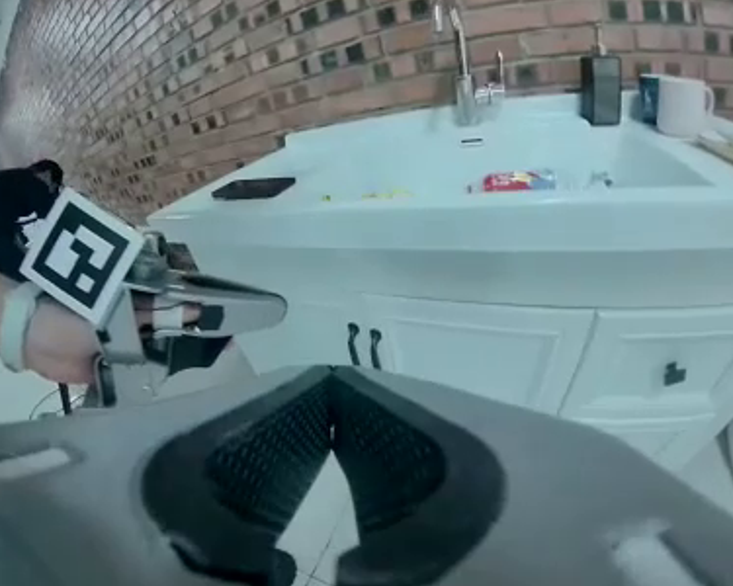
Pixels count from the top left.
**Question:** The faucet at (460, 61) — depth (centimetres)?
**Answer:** 46.2 cm.

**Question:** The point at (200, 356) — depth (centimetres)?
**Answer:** 24.7 cm.

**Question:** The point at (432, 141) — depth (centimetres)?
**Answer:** 56.8 cm.

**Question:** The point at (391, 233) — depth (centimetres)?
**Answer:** 27.5 cm.

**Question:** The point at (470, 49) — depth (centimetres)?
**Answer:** 48.9 cm.

